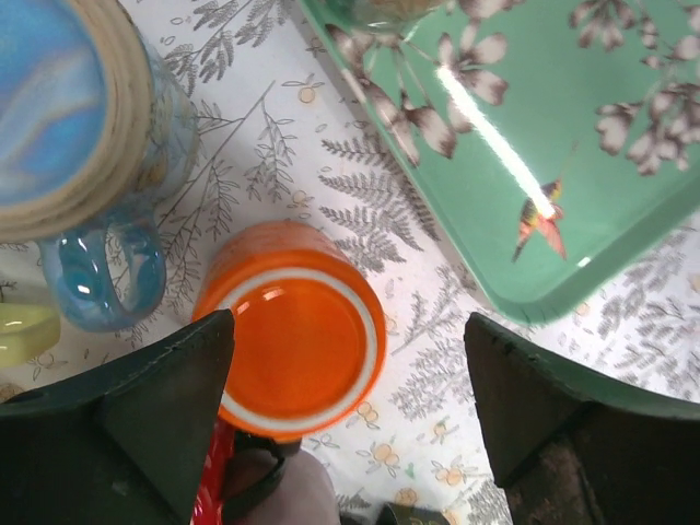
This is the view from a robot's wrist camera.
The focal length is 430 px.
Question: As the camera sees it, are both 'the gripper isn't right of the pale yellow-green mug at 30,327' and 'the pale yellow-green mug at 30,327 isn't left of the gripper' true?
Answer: no

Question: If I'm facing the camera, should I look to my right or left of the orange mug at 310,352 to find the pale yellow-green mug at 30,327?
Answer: right

